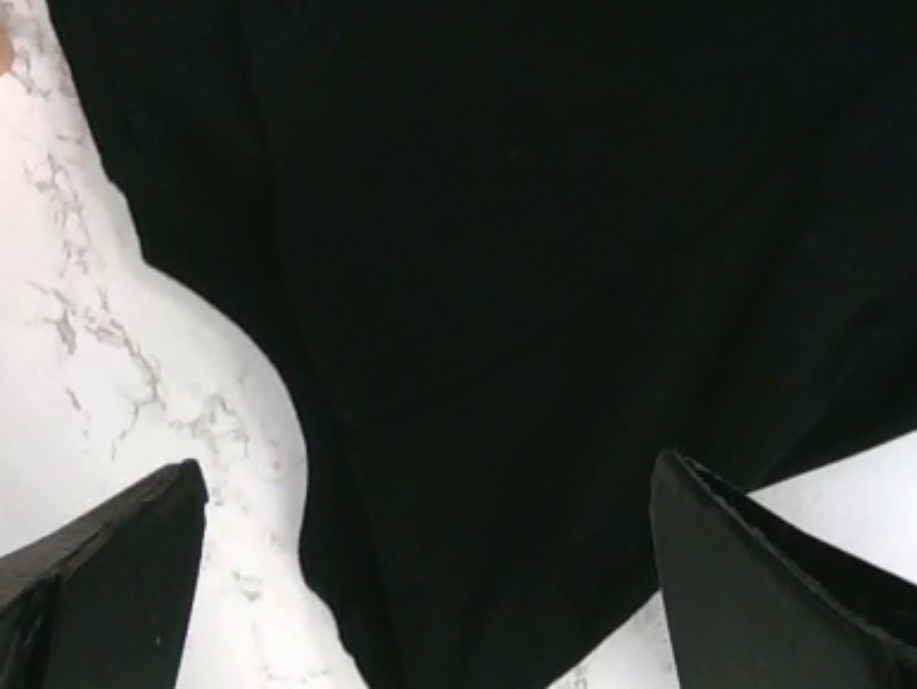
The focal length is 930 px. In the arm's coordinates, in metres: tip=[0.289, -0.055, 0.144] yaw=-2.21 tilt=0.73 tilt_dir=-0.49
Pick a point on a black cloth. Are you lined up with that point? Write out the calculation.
Black cloth: at (730, 127)
Spot straight below the gripper: (480, 368)
Offset right in the picture: about 0.065 m
Offset up in the picture: about 0.066 m
Picture right, in the arm's axes = (cos(yaw), sin(yaw)) = (cos(-2.21), sin(-2.21)) = (-0.597, -0.803)
Picture up, in the arm's axes = (-sin(yaw), cos(yaw)) = (0.803, -0.597)
Move = offset right * picture right + offset up * picture up = 0.065 * (-0.597, -0.803) + 0.066 * (0.803, -0.597) = (0.014, -0.092) m
Target = tip + move = (0.289, -0.055) + (0.014, -0.092) = (0.303, -0.147) m
Distance to move = sqrt(0.014^2 + (-0.092)^2) = 0.093 m
Lined up (within 0.02 m)? 0.093 >= 0.02, so no
